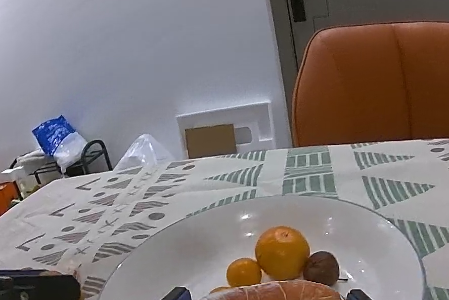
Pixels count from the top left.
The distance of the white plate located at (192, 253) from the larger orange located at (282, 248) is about 3 inches.
